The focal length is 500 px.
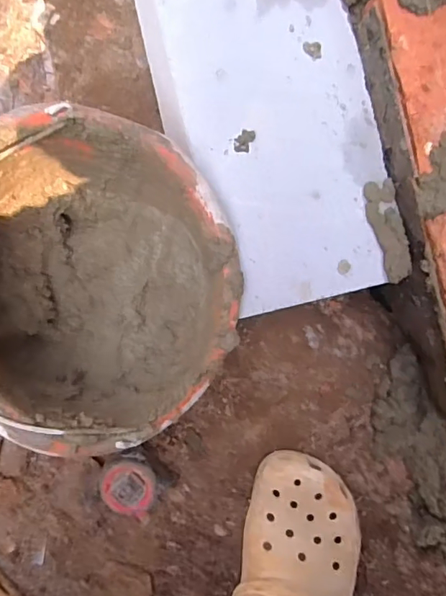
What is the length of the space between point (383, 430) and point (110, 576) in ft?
1.10

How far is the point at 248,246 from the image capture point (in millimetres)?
467

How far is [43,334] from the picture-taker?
46.5 cm

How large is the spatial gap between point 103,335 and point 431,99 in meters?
0.38

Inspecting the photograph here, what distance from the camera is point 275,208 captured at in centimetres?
47.3

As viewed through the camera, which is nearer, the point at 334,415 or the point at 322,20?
the point at 322,20

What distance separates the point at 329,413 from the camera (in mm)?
547

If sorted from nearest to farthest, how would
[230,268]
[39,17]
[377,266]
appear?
1. [230,268]
2. [377,266]
3. [39,17]

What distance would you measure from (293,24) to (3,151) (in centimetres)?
31.8

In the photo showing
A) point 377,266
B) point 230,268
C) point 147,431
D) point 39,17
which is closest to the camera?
point 147,431

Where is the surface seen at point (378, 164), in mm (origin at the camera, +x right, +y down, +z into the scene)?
(156, -134, 501)

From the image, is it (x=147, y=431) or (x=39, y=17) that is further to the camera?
(x=39, y=17)

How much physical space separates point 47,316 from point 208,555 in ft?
0.99

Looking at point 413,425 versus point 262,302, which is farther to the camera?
point 413,425

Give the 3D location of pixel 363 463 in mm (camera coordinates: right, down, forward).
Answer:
(154, 181, 551)

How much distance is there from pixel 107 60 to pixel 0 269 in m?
0.28

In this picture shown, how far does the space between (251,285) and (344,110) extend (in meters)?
0.20

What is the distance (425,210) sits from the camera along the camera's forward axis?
0.47m

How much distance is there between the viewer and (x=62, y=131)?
0.36m

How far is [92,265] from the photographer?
47.0 cm

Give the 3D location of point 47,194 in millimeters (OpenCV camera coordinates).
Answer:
(-157, -92, 436)

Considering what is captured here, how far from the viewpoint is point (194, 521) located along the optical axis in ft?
1.73

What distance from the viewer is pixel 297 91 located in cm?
48.3
